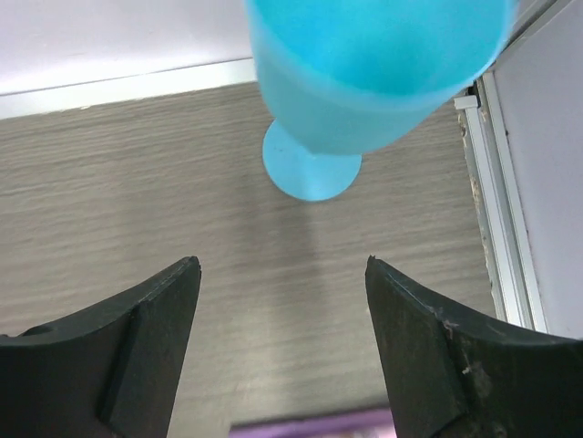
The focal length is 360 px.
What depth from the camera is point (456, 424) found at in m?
0.07

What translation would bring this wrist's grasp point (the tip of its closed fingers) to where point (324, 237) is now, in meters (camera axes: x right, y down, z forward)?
(0.031, -0.007, 0.118)

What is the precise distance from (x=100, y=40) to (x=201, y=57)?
7.0 centimetres

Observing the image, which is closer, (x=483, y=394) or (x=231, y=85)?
(x=483, y=394)

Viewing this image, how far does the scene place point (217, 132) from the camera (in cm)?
27.5

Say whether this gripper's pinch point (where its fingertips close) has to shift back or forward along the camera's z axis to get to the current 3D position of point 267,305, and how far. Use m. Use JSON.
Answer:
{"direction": "forward", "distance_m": 0.113}

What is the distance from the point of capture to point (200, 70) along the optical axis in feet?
0.91

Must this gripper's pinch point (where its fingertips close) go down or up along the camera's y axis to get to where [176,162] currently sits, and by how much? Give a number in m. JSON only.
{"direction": "up", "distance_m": 0.064}

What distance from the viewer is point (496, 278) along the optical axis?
10.39 inches

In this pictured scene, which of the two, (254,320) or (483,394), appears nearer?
(483,394)

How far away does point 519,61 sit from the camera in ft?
0.91

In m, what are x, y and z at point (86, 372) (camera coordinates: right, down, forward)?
(-0.038, 0.028, 0.067)

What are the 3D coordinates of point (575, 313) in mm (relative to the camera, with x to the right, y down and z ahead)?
(211, 66, 258)

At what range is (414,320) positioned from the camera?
0.09m

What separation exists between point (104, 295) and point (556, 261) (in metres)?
0.34

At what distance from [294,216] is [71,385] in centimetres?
21.3

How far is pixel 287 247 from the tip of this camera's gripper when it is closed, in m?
0.12

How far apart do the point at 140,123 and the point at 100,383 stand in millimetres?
243

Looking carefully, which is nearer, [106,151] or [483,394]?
[483,394]

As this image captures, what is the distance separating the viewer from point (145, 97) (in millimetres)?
277

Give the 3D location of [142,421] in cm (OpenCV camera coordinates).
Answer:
(-3.8, 5.2, 9.3)

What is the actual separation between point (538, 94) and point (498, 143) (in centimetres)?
4.2

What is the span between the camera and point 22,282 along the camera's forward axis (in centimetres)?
26.4

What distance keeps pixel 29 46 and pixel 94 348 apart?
10.31 inches

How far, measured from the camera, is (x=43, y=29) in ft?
0.75
